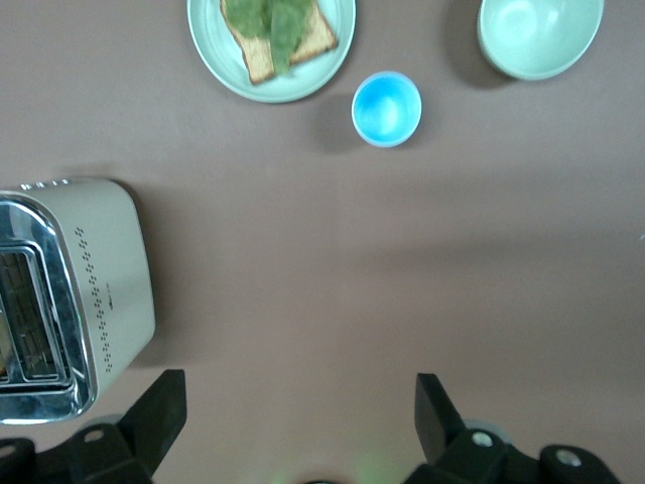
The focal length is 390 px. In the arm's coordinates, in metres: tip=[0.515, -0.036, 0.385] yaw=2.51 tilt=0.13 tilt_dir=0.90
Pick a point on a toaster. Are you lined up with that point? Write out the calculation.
Toaster: pixel (77, 310)
Where the gripper would land: (319, 229)
Offset right in the image ≈ -0.243 m
Offset up in the image ≈ -0.046 m
Image right, in the arm's axes = (cos(yaw), sin(yaw)) = (cos(2.51), sin(2.51)) = (-0.807, 0.590)
Image up, in the arm's axes = (-sin(yaw), cos(yaw)) = (-0.590, -0.807)
Move = offset right × image right + offset up × image up = -0.243 × (-0.807, 0.590) + (-0.046) × (-0.590, -0.807) = (0.223, -0.106) m
Target = tip + move = (0.515, -0.036) + (0.223, -0.106) = (0.738, -0.142) m
Distance to move = √(0.223² + (-0.106)²) = 0.247 m
Lined up (within 0.02 m)? 0.247 ≥ 0.02, so no
